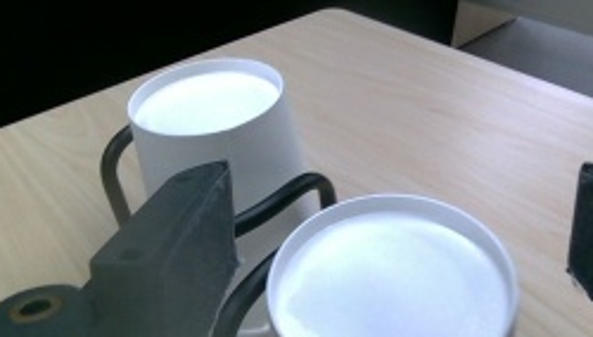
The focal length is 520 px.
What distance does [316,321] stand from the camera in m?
0.114

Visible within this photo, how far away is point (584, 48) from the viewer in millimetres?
1834

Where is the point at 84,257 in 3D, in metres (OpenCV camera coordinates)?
(-0.133, 0.056, 0.345)

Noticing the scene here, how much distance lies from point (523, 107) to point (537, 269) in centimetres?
18.6

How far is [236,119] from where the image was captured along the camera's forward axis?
0.167 meters

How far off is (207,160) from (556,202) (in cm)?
26.2

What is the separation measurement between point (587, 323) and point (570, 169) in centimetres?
13.6

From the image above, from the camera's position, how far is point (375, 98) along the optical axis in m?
0.465

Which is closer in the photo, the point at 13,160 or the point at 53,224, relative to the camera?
the point at 53,224

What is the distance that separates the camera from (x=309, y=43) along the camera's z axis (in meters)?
0.576

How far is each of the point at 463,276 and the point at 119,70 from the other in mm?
851

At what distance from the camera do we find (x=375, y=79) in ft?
1.626

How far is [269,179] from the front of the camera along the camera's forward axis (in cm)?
17.9

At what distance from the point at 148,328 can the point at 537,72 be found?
191.8cm

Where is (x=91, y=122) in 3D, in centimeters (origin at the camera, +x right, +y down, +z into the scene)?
(-18.2, -4.2, 48.7)

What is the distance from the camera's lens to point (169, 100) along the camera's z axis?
0.604 feet

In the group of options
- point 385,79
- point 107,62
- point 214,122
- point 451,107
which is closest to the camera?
point 214,122

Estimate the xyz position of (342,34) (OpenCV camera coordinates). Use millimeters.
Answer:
(54, -155, 592)

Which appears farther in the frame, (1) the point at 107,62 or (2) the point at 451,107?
(1) the point at 107,62

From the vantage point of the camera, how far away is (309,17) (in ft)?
2.103

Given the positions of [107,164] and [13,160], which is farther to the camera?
[13,160]

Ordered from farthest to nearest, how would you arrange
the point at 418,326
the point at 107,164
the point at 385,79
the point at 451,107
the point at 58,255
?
the point at 385,79
the point at 451,107
the point at 58,255
the point at 107,164
the point at 418,326

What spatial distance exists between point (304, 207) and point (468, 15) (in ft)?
6.477
